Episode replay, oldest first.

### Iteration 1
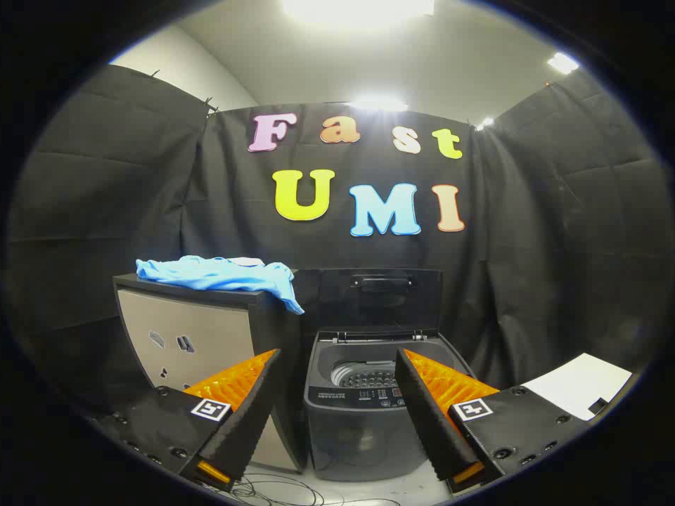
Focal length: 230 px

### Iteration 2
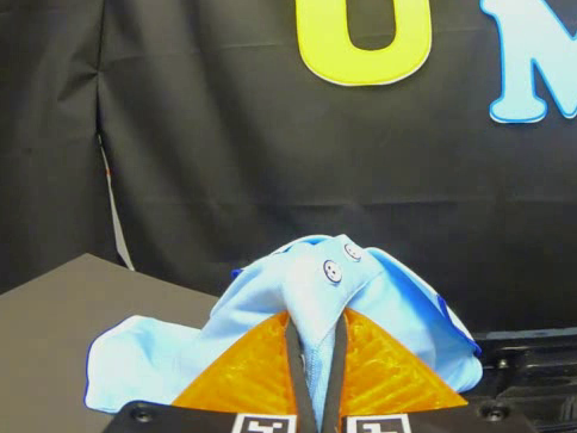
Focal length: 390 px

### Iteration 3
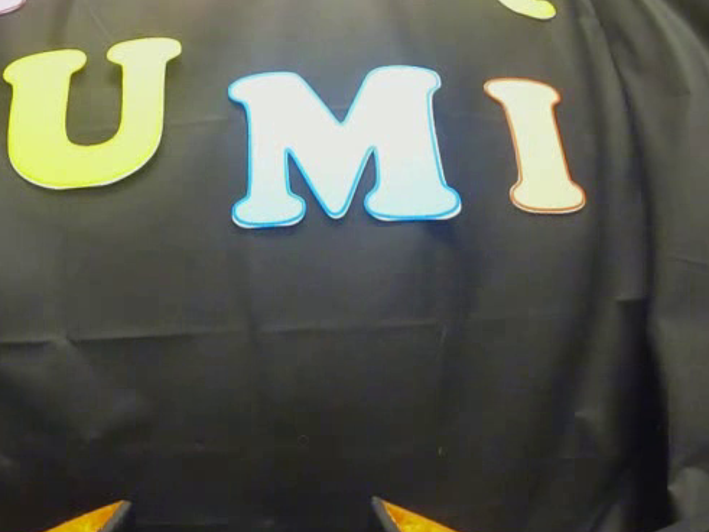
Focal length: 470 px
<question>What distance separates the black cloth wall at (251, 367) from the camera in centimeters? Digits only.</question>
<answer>69.2</answer>
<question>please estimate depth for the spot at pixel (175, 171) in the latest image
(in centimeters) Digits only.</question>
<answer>69.5</answer>
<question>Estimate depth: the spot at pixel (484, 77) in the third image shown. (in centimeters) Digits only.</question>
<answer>77.8</answer>
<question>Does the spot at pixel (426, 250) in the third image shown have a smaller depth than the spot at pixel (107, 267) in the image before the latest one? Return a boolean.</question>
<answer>false</answer>
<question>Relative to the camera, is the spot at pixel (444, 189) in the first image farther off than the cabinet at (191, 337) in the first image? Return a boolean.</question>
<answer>true</answer>
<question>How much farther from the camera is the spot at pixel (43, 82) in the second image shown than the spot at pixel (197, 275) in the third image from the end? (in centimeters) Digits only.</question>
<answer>35.0</answer>
